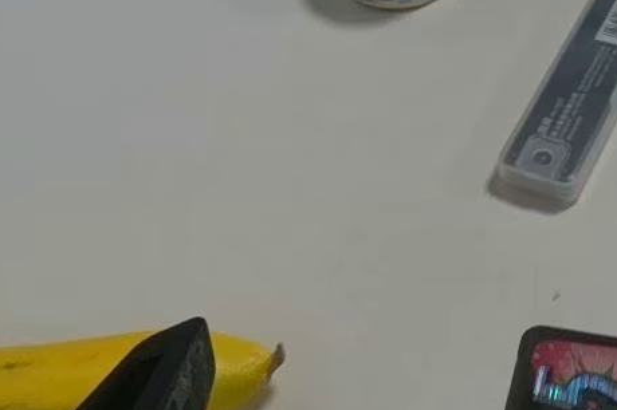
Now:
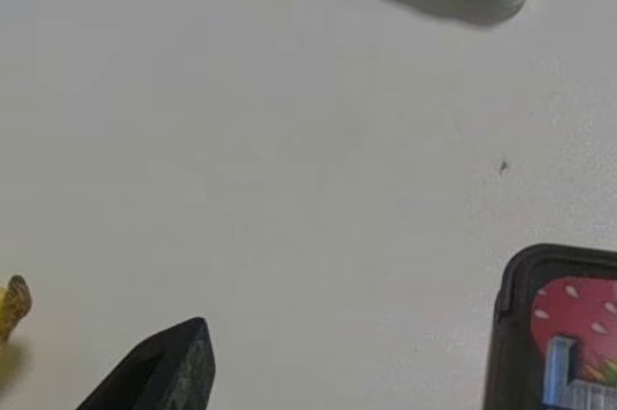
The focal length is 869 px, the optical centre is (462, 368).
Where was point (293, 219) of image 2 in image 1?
[429, 322]
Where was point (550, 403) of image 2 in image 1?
[535, 394]
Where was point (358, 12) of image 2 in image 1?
[476, 204]
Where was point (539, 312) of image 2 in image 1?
[535, 355]
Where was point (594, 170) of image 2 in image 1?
[612, 301]
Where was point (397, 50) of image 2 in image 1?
[498, 226]
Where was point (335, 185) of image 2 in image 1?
[455, 304]
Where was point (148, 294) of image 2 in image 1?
[343, 361]
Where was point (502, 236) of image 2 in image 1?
hidden
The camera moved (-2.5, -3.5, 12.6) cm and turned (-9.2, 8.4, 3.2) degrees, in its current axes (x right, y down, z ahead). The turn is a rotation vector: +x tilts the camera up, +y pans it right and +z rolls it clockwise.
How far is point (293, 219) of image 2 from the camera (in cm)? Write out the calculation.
In image 1: (429, 322)
Lens distortion: small
Without the rotation = (429, 322) rotated by (9.2, -8.4, -3.2) degrees = (291, 183)
Disparity in y = 183 − 219 = -36 px
Pixels from centre = 183 − 368 = -185 px
Depth = (focal length × move down − pixels from centre × move ahead) / disparity = (869 × (-3.5) − (-185) × 12.6) / (-36) = (-3041.5 − (-2331)) / (-36) = -710.5 / (-36) = 19.7 cm
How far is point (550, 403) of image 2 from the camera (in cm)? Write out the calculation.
In image 1: (535, 394)
Lens distortion: small
Without the rotation = (535, 394) rotated by (9.2, -8.4, -3.2) degrees = (405, 253)
Disparity in y = 253 − 403 = -150 px
Pixels from centre = 253 − 368 = -115 px
Depth = (focal length × move down − pixels from centre × move ahead) / disparity = (869 × (-3.5) − (-115) × 12.6) / (-150) = (-3041.5 − (-1449)) / (-150) = -1592.5 / (-150) = 10.6 cm
